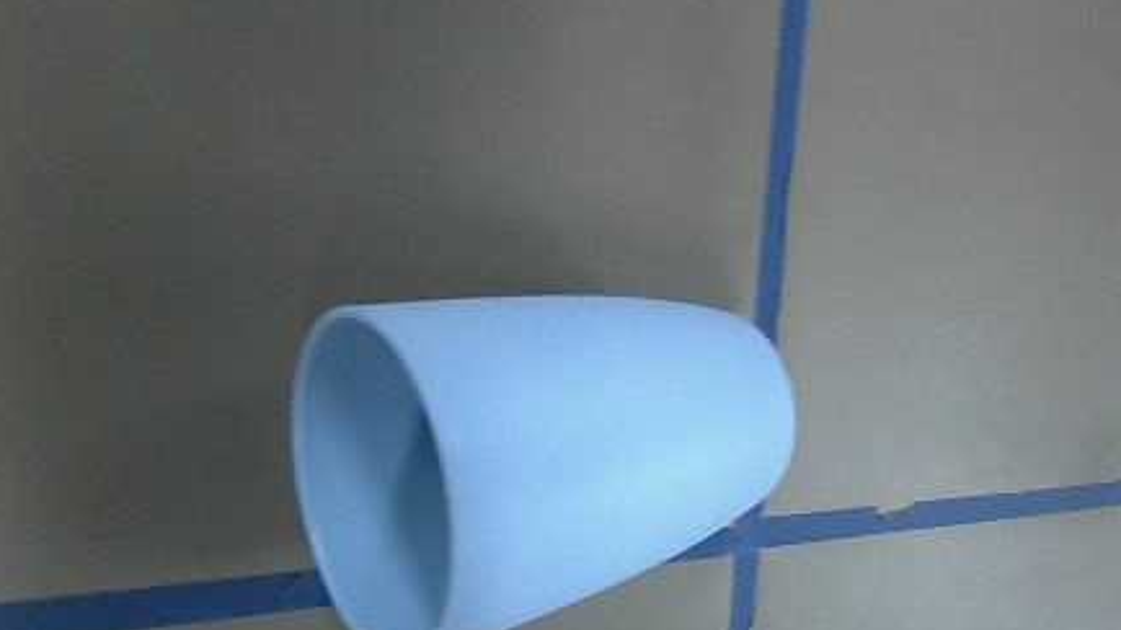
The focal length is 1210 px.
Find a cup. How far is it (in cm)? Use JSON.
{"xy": [504, 455], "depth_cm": 23.1}
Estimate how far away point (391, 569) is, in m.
0.282
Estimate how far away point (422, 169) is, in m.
0.292
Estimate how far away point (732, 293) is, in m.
0.350
